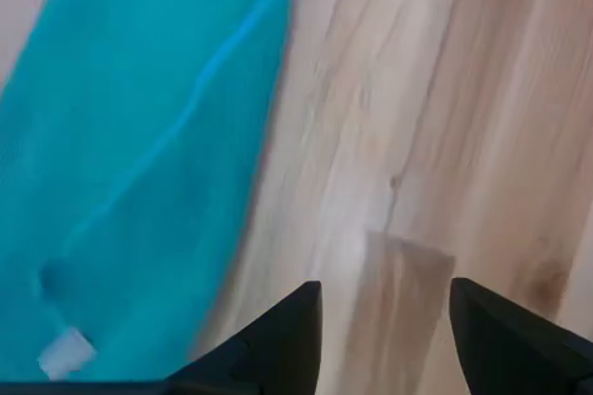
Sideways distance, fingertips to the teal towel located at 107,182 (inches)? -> Left 5.2 in
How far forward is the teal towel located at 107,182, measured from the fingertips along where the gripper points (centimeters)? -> 11.0 cm
